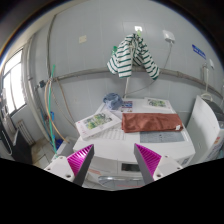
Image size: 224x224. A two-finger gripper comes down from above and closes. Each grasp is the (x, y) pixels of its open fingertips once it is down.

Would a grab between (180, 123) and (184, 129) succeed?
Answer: No

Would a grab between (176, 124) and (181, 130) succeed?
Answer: Yes

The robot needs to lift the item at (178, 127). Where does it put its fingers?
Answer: [[176, 124], [180, 130]]

